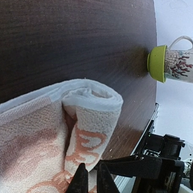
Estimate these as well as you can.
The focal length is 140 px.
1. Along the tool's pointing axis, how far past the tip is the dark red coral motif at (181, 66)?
~24.7 cm
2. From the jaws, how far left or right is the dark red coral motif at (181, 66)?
right by 22.2 cm
